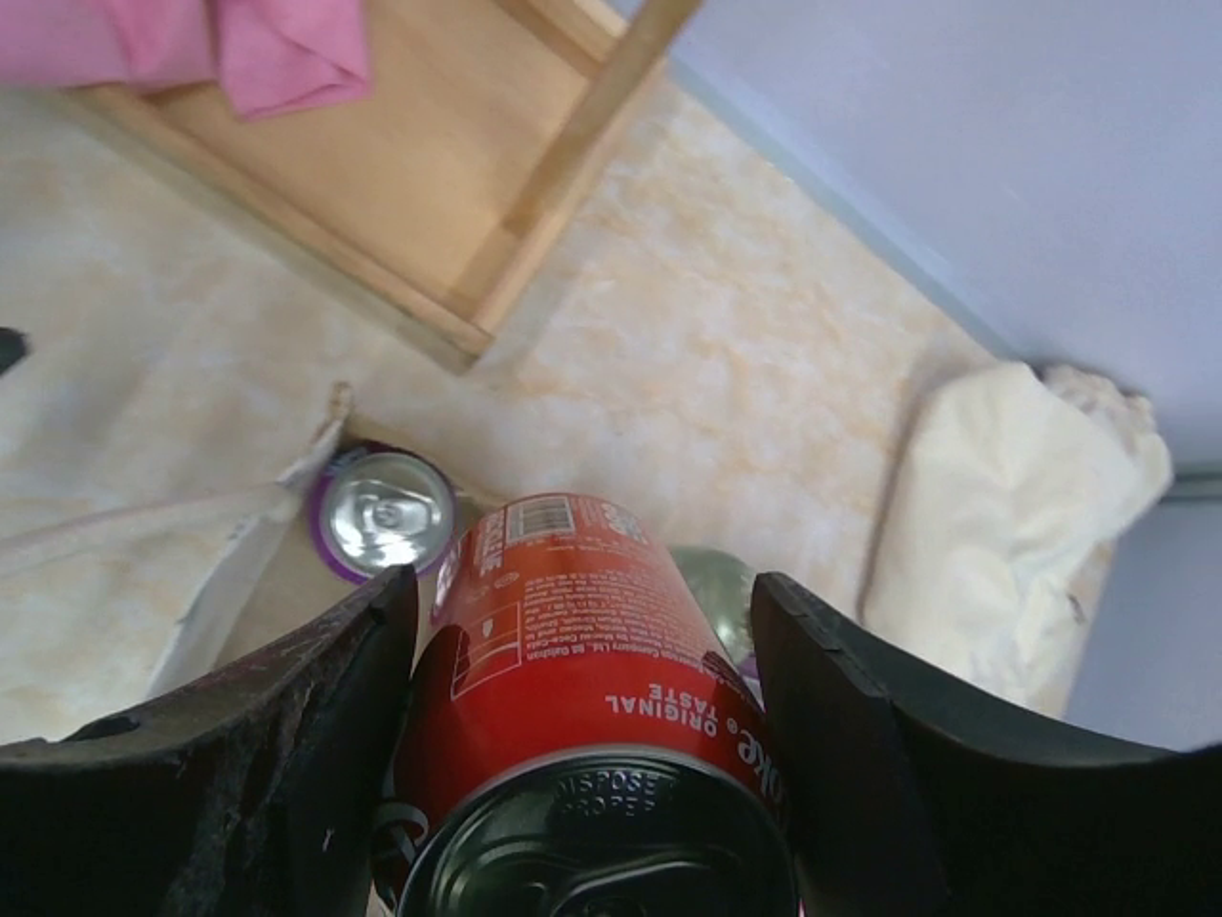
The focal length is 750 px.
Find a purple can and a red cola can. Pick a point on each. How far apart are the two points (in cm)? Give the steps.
Purple can: at (382, 512), depth ≈ 32.1 cm
Red cola can: at (573, 650), depth ≈ 10.7 cm
Difference in the image plane ≈ 9.3 cm
Depth difference = 32.1 - 10.7 = 21.4 cm
Total distance = √(difference in the image plane² + depth difference²) = √(9.3² + 21.4²) = 23.3 cm
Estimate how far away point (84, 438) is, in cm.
37.7
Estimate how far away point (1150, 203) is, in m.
0.486
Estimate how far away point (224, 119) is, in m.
0.406
